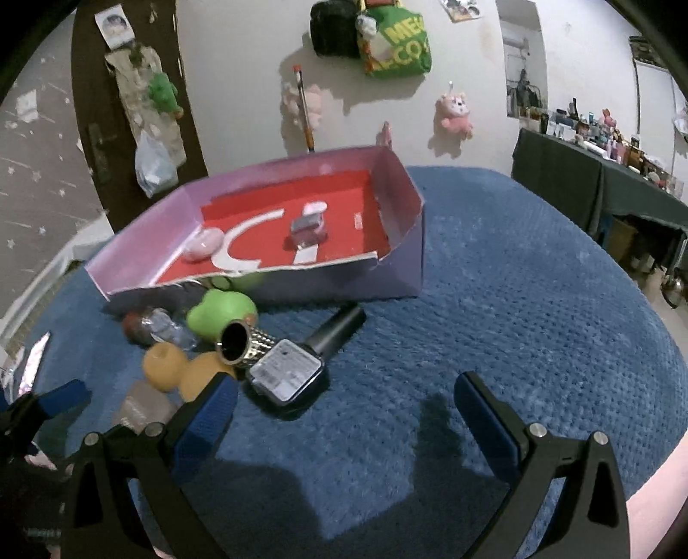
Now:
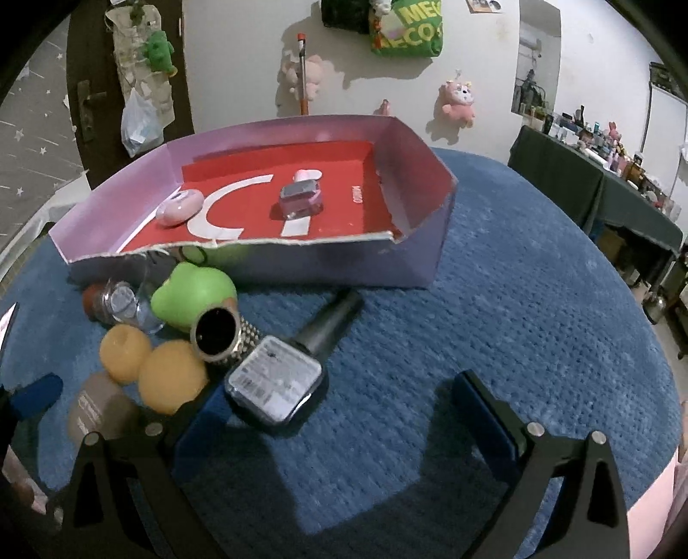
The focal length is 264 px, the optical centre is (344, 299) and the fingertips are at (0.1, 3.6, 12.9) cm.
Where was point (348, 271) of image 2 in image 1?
[349, 287]
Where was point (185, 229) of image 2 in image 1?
[210, 263]
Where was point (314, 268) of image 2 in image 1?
[320, 287]
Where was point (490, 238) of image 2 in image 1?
[479, 246]
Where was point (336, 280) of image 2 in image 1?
[339, 296]
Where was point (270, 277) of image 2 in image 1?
[285, 298]
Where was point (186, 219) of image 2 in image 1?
[210, 255]
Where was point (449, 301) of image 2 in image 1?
[437, 304]
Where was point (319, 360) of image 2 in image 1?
[321, 357]
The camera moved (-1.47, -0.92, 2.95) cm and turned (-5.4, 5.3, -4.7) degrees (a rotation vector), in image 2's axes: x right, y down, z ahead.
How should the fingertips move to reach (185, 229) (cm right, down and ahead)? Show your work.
Same point in image 1: (210, 263)
Lens distortion: too large to triangulate
Depth ~ 21.0 cm
Right of the camera ~ -15.0 cm
Down from the camera ~ -6.6 cm
Offset = (right, down, depth) - fingertips = (-15.0, -6.6, 21.0) - (0.1, 3.6, 12.9) = (-15.1, -10.2, 8.1) cm
Would the fingertips close on that exact spot? no
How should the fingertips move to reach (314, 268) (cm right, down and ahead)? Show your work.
Same point in image 1: (320, 287)
Lens distortion: small
Corrected for the turn = (320, 287) rotated by (5.4, -5.3, 4.7) degrees = (297, 259)
Shift in x = 297 - 314 = -17 px
Pixels from centre = 297 - 344 = -47 px
Depth = (focal length * move right - pixels from centre * move ahead) / shift = (264 * (-1.47) - (-47) * 2.95) / (-17) = (-388.08 - (-138.65)) / (-17) = -249.43 / (-17) = 14.7 cm
Right of the camera = (x - centre x) * depth / focal length = (314 - 344) * 14.7 / 264 = -1.7 cm
Down from the camera = (y - centre y) * depth / focal length = (268 - 299) * 14.7 / 264 = -1.7 cm
Offset = (right, down, depth) - fingertips = (-1.7, -1.7, 14.7) - (0.1, 3.6, 12.9) = (-1.8, -5.3, 1.8) cm
Would the fingertips close on that exact spot? no
